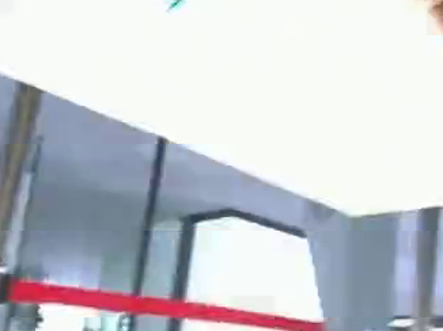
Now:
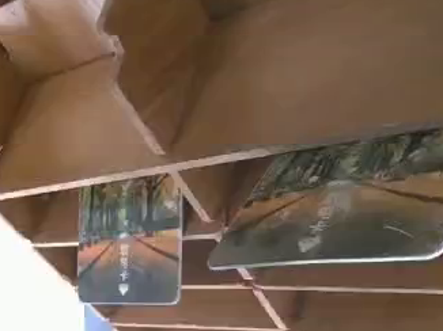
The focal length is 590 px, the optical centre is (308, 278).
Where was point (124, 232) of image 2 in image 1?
out of view
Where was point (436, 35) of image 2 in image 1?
out of view
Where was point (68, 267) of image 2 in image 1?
out of view
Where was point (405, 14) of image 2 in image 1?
out of view
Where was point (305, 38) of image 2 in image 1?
out of view
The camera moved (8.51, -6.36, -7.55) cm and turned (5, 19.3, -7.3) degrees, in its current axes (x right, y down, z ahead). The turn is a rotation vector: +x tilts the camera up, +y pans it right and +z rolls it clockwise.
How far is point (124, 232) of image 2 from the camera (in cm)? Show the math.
Same point in image 1: out of view, so can't triangulate
Depth ≈ 19.7 cm
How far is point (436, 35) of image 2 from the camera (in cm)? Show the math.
Same point in image 1: out of view, so can't triangulate
Depth ≈ 12.8 cm
